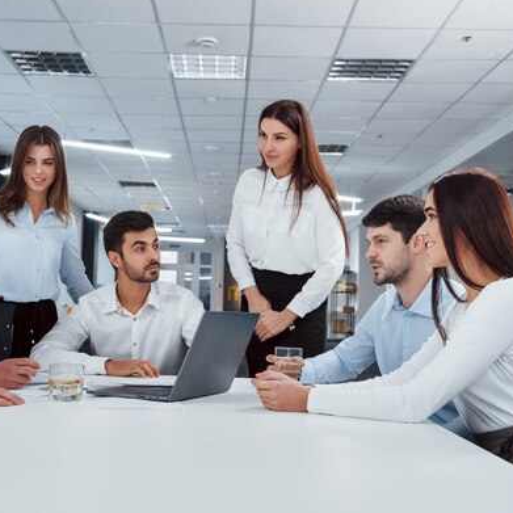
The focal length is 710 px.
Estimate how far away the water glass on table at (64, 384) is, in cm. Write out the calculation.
Opposite edges: (65, 362), (65, 401)
Physical size ≈ 8.9 cm
Size in the image = 401 - 362 = 39 px
Depth = focal length × physical size / size in the image = 710 × 8.9 / 39 = 162.0 cm
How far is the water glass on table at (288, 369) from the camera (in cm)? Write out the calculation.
Opposite edges: (291, 346), (291, 377)
Physical size ≈ 8.5 cm
Size in the image = 377 - 346 = 31 px
Depth = focal length × physical size / size in the image = 710 × 8.5 / 31 = 194.7 cm
